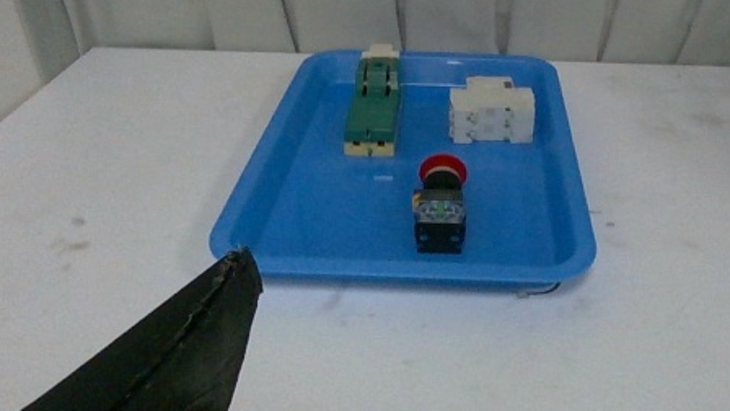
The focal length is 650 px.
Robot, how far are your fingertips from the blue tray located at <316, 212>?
~17.1 inches
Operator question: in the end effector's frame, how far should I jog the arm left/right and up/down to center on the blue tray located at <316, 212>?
left: 4.6 inches; down: 9.9 inches
